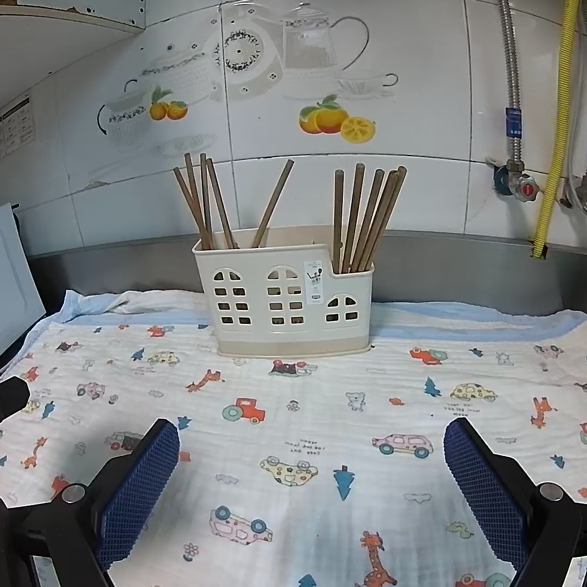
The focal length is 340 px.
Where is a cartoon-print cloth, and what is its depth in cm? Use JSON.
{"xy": [311, 533], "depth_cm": 22.9}
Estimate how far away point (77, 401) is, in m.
0.35
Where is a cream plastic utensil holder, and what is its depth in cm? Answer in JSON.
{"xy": [277, 301], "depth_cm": 37.4}
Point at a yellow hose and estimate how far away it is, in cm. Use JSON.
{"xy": [562, 137], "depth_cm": 31.0}
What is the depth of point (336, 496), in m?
0.26
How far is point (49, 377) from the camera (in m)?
0.39
